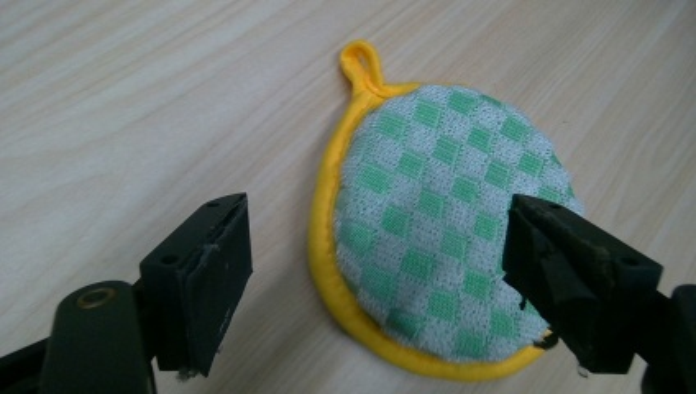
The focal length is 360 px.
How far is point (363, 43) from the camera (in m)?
0.155
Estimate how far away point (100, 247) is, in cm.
12.3
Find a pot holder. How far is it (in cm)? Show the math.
Position in the image: (435, 151)
Endpoints: (397, 363), (472, 91)
Size in the image = √((472 − 397)² + (363 − 91)²) = 282 px
Physical size ≈ 11.6 cm
Depth = focal length × physical size / size in the image = 360 × 11.6 / 282 = 14.8 cm
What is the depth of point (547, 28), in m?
0.203
